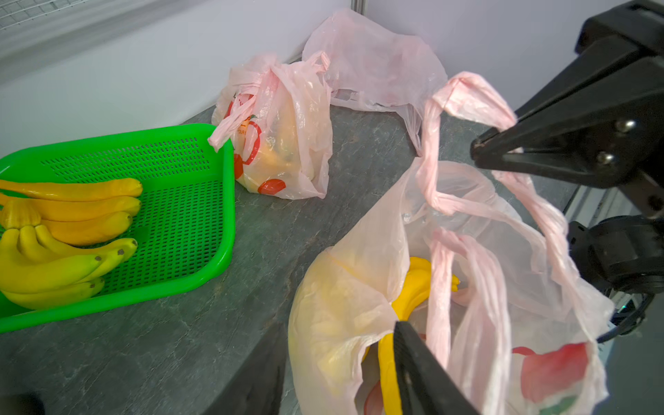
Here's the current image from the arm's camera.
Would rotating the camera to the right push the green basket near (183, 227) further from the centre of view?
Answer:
yes
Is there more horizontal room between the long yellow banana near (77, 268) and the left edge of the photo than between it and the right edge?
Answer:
no
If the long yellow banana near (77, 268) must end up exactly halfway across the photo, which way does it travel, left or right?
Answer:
right
